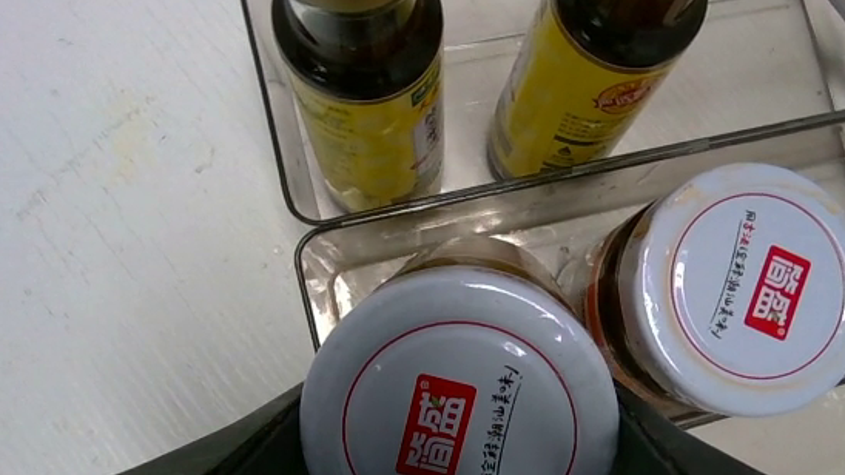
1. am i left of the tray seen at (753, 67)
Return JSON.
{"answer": true}
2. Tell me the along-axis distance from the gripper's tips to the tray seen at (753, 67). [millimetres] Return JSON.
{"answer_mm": 164}
